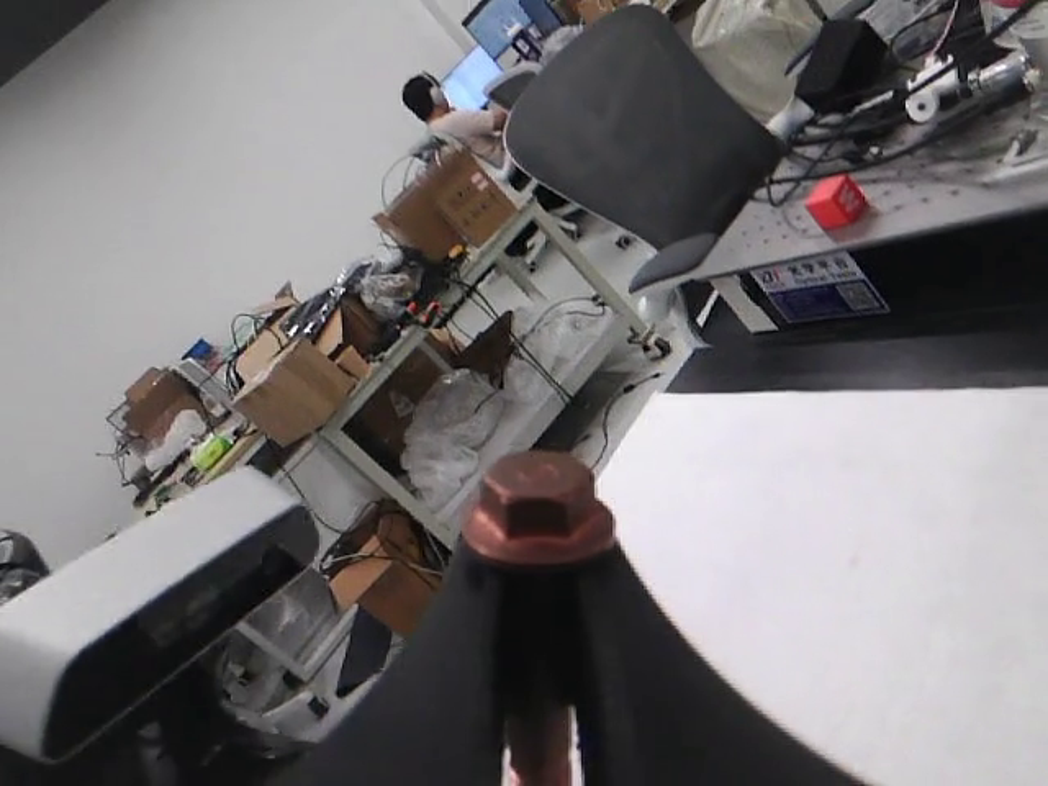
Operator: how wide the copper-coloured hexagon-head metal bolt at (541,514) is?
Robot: 1.8 cm
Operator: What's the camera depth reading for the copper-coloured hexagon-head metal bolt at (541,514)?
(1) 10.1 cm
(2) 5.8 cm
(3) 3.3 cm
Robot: (1)
